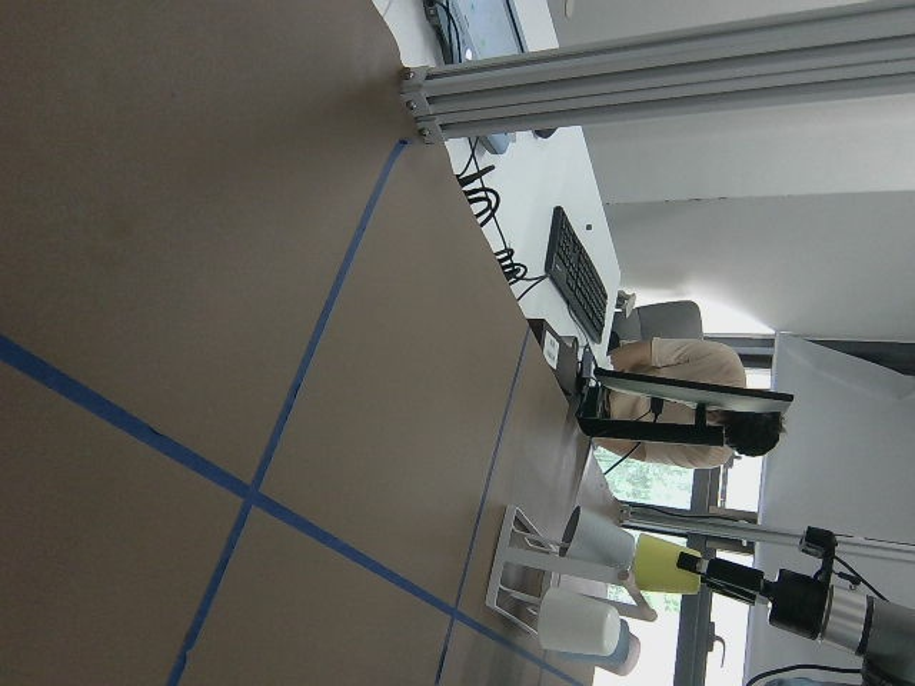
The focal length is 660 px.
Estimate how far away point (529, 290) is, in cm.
122.7
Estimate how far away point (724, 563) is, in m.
0.87
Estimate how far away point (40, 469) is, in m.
0.33
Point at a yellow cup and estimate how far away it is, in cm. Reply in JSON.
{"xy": [655, 570], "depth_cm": 87.4}
